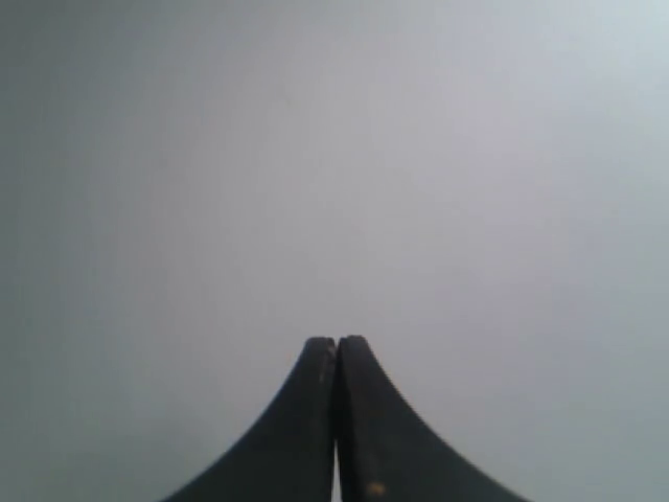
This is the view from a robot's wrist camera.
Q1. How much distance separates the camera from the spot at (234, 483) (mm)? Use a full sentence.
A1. The estimated depth of the spot at (234, 483) from the camera is 64mm.

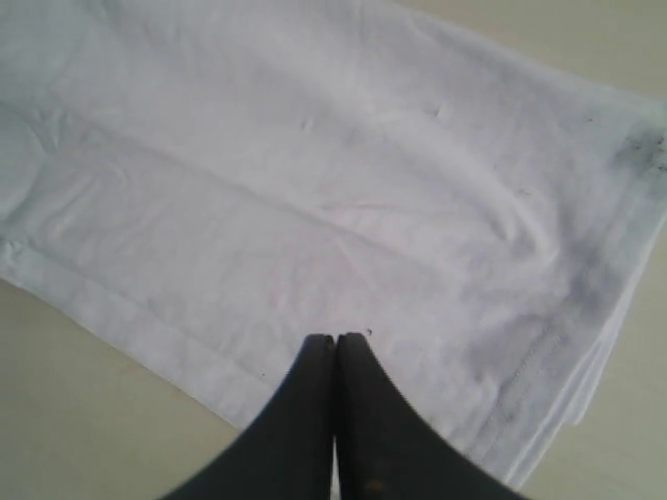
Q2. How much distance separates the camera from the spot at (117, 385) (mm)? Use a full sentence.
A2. The estimated depth of the spot at (117, 385) from the camera is 287mm.

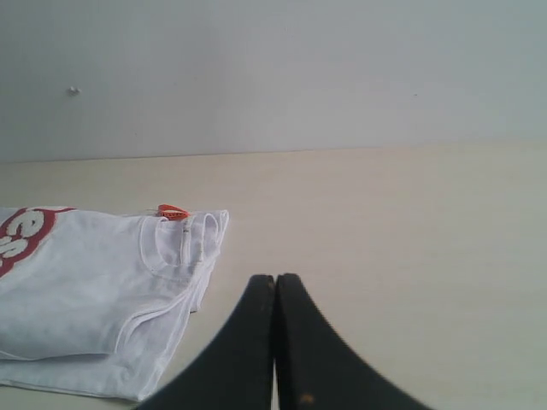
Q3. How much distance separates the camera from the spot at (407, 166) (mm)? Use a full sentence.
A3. The estimated depth of the spot at (407, 166) from the camera is 624mm.

